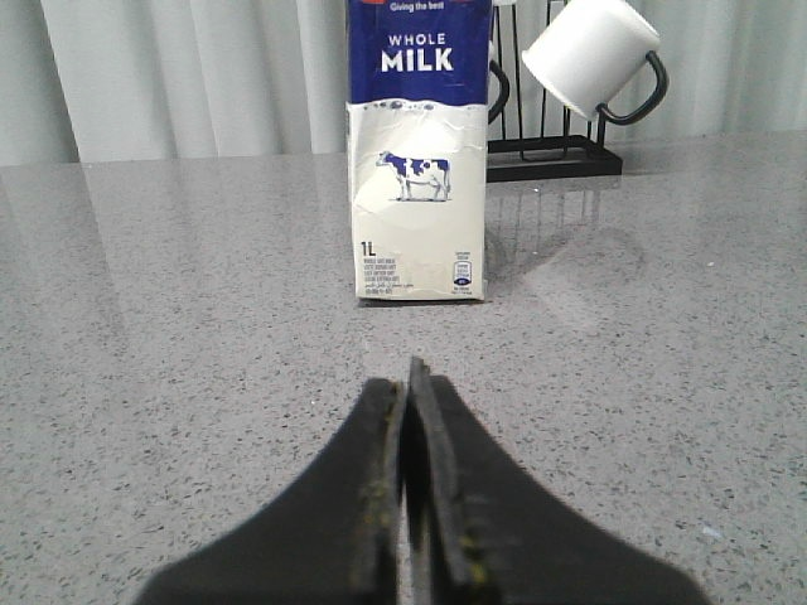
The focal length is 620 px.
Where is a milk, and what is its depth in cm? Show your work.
Location: (419, 151)
Edge pixels: (348, 150), (486, 150)
Span in pixels = 486 - 348 = 138 px
Actual span ≈ 7.2 cm
Distance = focal length × actual span / span in pixels = 620 × 7.2 / 138 = 32.3 cm
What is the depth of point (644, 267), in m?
0.395
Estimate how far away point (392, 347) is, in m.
0.318
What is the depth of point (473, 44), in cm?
30.1
